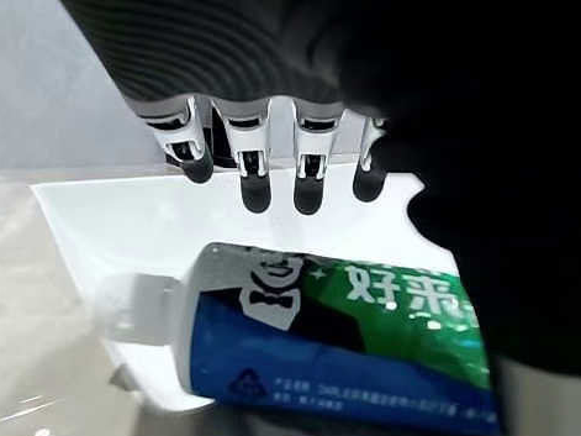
Where along the depth axis is the surface at (320, 429), counting from the camera? Answer in inches. Return JSON. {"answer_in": 4.4}
Is it the case that the surface at (186, 99) lies farther from the camera than the surface at (31, 40)? Return JSON. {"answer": false}
How far is the surface at (289, 387) from where the picture was taken? Answer in inches. Return JSON. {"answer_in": 3.4}
depth check: the surface at (21, 143) beyond the surface at (56, 392)? Return JSON. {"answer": true}
how far the surface at (56, 392) from the surface at (31, 40)
Answer in inches. Return JSON. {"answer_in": 15.6}
If I'm looking through this camera, how far away is the surface at (103, 59)? Answer in inches. Return JSON. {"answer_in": 3.2}
